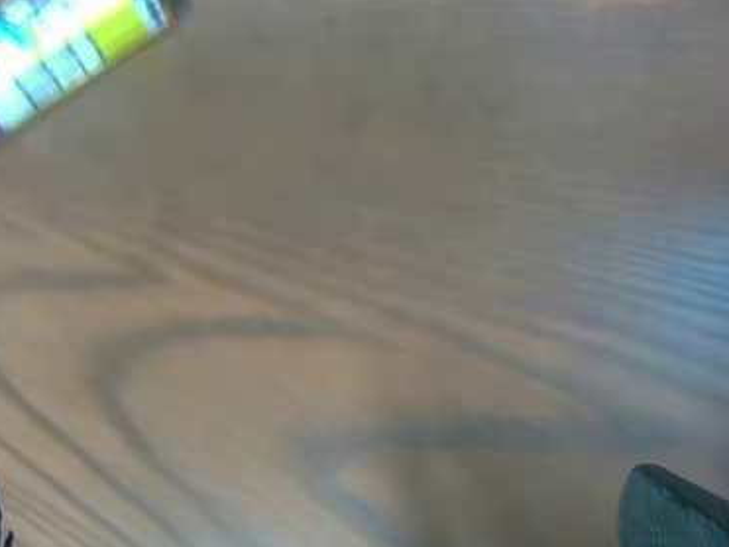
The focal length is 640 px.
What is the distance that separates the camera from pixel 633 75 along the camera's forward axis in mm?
258

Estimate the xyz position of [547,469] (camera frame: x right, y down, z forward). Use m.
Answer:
(0.053, 0.057, 0.190)

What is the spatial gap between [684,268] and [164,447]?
185 mm

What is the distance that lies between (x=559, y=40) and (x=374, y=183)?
0.10m

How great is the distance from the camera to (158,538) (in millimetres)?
206

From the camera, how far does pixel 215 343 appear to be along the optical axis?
0.24 meters

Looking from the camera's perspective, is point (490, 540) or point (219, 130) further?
point (219, 130)

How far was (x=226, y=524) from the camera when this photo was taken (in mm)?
203

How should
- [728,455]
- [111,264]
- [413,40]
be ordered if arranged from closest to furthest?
1. [728,455]
2. [111,264]
3. [413,40]

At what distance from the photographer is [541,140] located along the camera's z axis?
253 millimetres

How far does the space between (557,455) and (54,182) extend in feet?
0.88

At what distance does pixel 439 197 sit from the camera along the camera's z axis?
250 millimetres

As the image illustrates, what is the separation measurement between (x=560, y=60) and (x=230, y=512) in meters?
0.22

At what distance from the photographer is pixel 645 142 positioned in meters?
0.24

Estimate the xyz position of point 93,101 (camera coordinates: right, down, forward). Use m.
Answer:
(-0.152, -0.096, 0.344)

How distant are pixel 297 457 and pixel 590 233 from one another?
0.411 ft

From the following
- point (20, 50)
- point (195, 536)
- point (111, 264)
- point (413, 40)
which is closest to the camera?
point (195, 536)

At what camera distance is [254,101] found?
1.010ft

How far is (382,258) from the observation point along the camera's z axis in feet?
0.80

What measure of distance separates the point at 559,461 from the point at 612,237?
0.260ft

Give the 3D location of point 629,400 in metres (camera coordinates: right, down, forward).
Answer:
(0.077, 0.037, 0.195)

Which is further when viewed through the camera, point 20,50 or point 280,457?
point 20,50

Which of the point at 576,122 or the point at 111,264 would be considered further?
the point at 111,264
